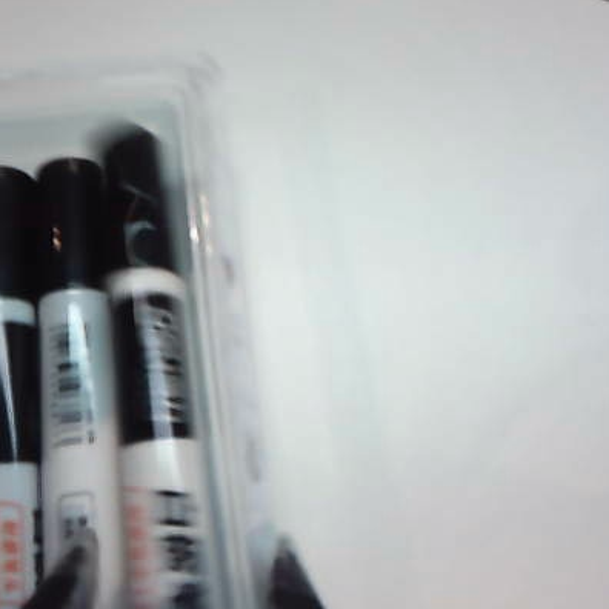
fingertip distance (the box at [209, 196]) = 93 millimetres
